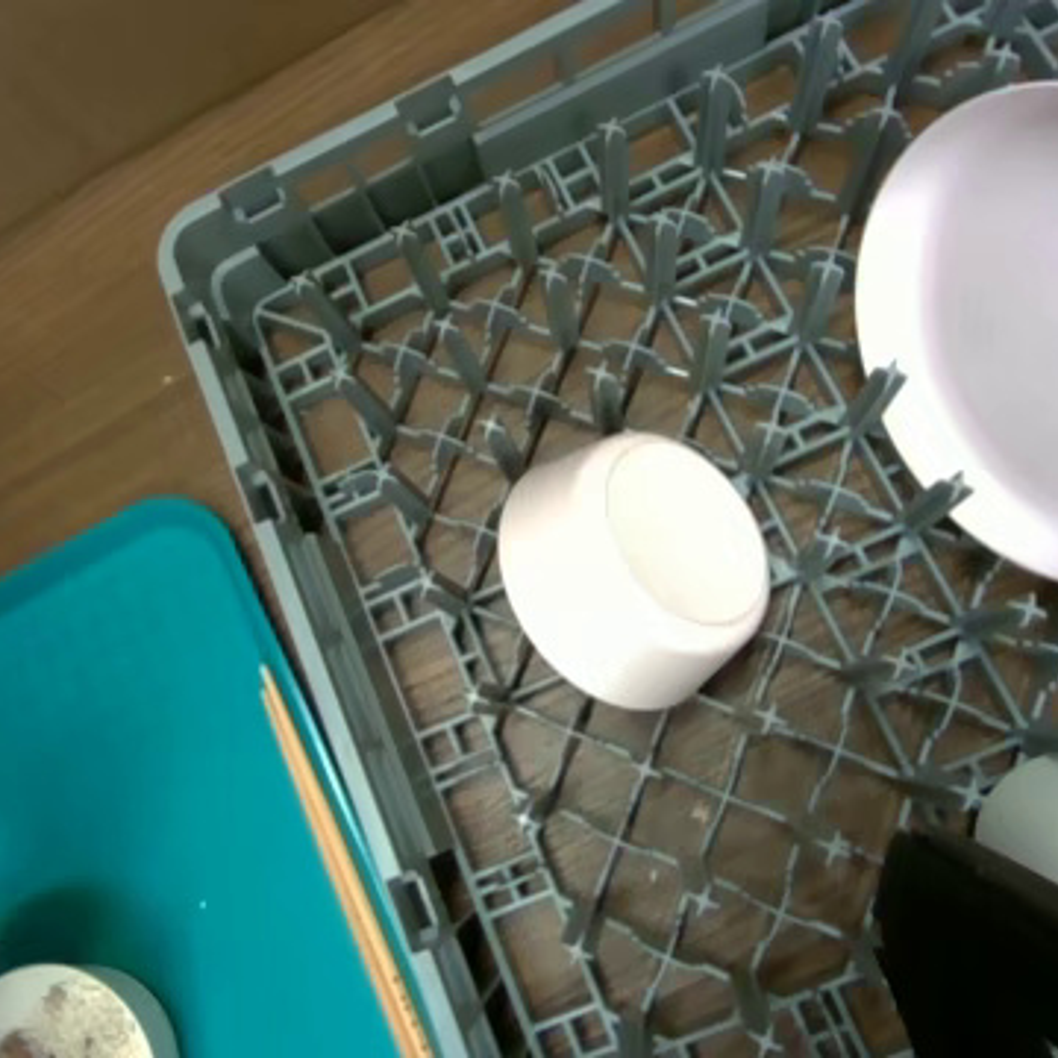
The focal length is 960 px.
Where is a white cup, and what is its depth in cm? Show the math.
Pixel: (633, 556)
Endpoints: (534, 468), (725, 659)
Apparent size = sqrt((725 - 534)^2 + (659 - 468)^2) = 270 px
Actual size: about 10.9 cm
Distance = focal length * actual size / apparent size = 960 * 10.9 / 270 = 38.8 cm
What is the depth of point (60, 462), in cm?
57.6
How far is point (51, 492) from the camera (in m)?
0.573
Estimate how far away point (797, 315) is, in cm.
46.3
